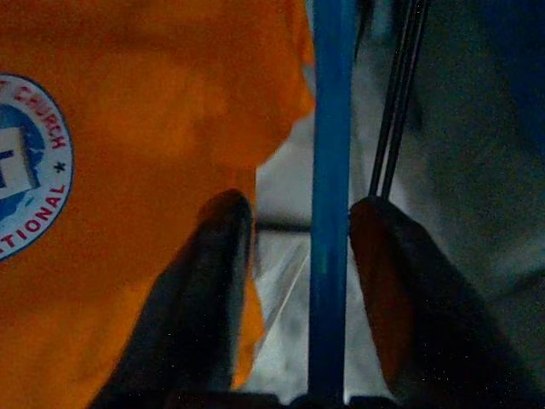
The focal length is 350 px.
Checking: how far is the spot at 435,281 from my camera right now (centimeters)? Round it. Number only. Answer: 6
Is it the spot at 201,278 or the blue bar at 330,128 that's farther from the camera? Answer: blue bar at 330,128
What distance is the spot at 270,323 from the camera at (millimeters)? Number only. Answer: 725
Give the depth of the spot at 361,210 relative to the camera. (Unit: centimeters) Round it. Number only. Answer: 10
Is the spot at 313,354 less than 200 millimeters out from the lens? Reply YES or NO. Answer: YES
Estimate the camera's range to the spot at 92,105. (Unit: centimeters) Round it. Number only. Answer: 17
